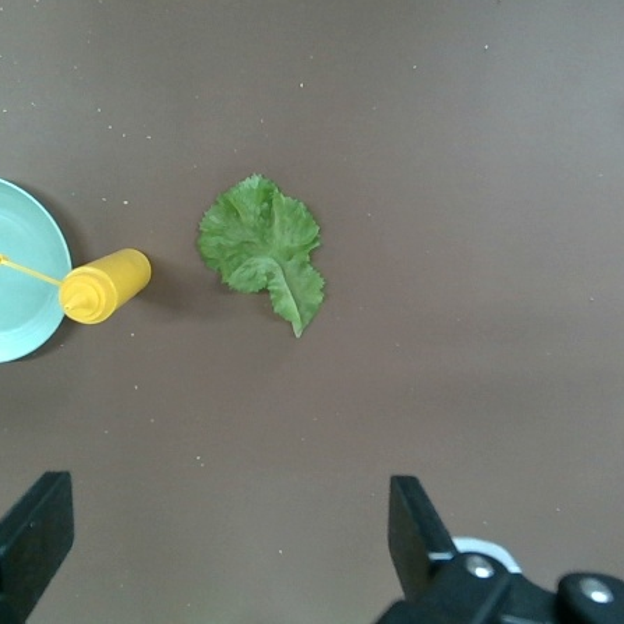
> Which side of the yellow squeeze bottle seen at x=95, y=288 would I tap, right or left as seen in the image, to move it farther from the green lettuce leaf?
right
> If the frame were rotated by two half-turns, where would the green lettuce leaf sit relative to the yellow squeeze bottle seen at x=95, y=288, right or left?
right
